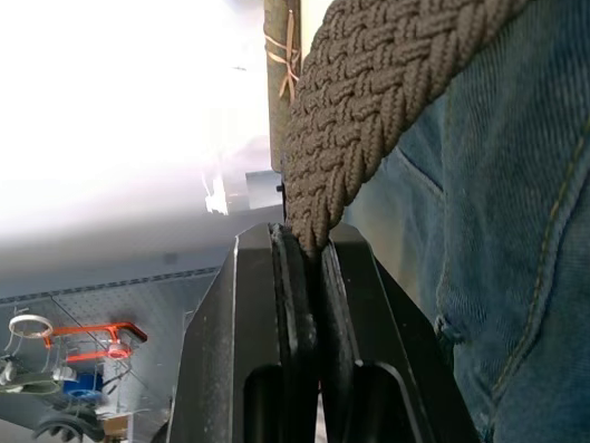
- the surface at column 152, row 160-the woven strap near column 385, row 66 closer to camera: woven strap near column 385, row 66
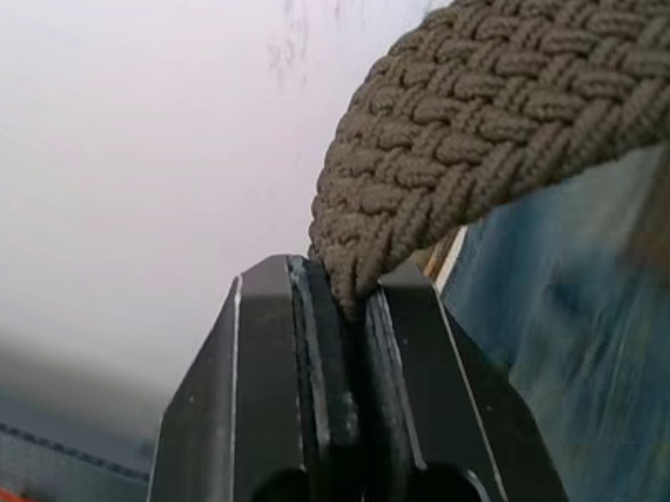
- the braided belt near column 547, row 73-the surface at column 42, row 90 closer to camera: braided belt near column 547, row 73
